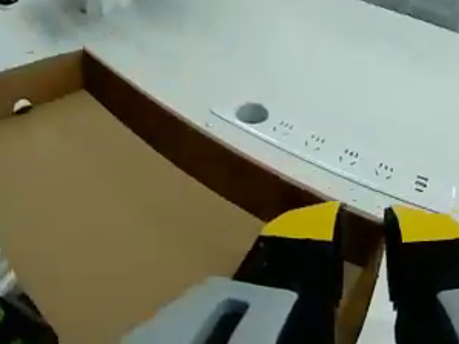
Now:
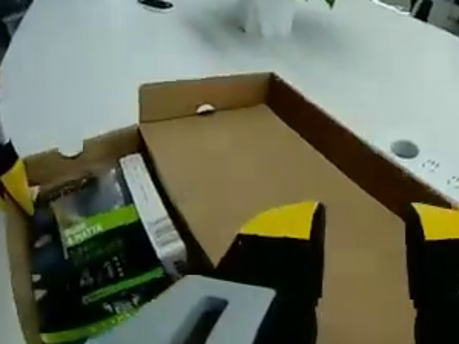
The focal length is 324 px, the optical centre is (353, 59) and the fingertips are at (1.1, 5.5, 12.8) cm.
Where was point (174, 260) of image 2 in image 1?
[16, 295]
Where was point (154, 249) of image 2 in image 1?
out of view
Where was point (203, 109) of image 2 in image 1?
[19, 106]
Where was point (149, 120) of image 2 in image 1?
out of view
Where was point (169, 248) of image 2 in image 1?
[5, 281]
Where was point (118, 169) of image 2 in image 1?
out of view
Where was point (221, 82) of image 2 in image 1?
[33, 69]
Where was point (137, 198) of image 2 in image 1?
out of view
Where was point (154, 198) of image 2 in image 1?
out of view
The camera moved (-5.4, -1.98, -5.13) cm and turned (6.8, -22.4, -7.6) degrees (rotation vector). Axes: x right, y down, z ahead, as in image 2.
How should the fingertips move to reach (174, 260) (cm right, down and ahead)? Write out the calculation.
Same point in image 1: (16, 295)
Lens distortion: too large to triangulate
Estimated depth ≈ 17.3 cm
Right of the camera ≈ -13.0 cm
Down from the camera ≈ 14.5 cm
From the fingertips = (right, down, depth) − fingertips = (-13.0, 14.5, 17.3) − (1.1, 5.5, 12.8) = (-14.1, 9.0, 4.5) cm
Is that point where the fingertips would close? no
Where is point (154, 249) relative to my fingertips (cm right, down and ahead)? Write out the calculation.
Same point in image 1: out of view, so can't triangulate
Estimated depth ≈ 16.6 cm
Right of the camera ≈ -14.1 cm
Down from the camera ≈ 13.4 cm
From the fingertips = (right, down, depth) − fingertips = (-14.1, 13.4, 16.6) − (1.1, 5.5, 12.8) = (-15.2, 7.9, 3.8) cm
Is that point where the fingertips would close? no
